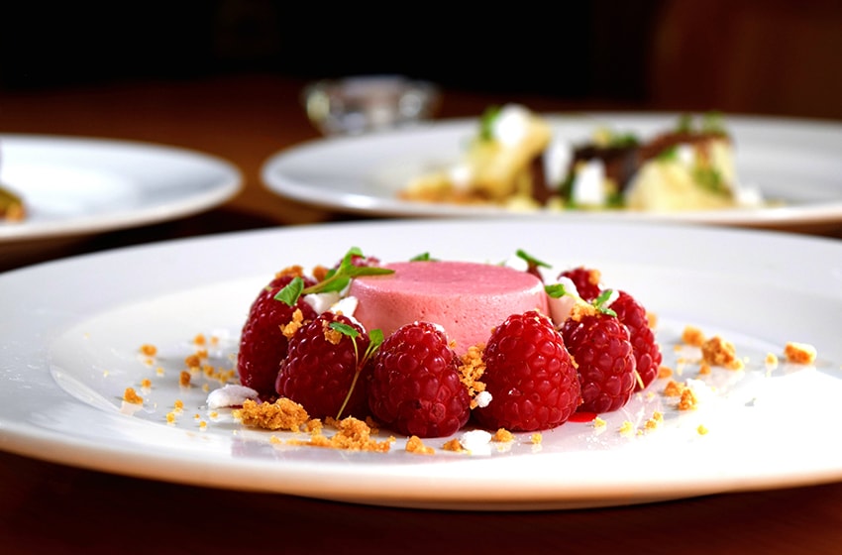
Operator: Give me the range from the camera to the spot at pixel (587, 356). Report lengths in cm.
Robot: 35.8 cm
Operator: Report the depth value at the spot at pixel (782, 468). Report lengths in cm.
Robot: 28.5 cm
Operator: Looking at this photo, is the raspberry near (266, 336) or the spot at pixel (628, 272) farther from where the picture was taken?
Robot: the spot at pixel (628, 272)
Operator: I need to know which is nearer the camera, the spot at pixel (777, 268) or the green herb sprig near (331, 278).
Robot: the green herb sprig near (331, 278)
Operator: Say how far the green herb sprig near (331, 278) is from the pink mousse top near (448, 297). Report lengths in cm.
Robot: 2.4 cm
